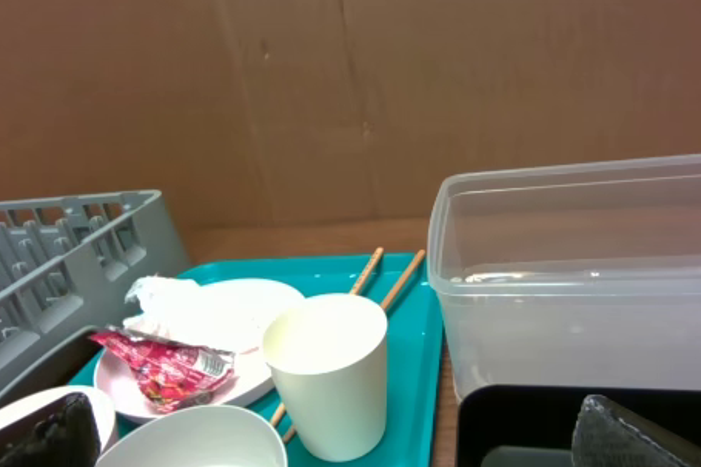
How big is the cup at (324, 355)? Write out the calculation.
True size ~ 10.2 cm
Edge pixels: (323, 458), (325, 295)
Size in pixels = sqrt((325 - 323)**2 + (458 - 295)**2) = 163 px
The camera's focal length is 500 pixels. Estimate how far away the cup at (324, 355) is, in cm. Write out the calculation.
Depth = focal length * true size / size in pixels = 500 * 10.2 / 163 = 31.3 cm
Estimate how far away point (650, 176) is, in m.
0.40
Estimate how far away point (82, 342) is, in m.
0.46
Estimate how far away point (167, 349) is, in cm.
41.2
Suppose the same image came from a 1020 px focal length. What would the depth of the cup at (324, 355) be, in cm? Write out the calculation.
Depth = focal length * true size / size in pixels = 1020 * 10.2 / 163 = 63.8 cm
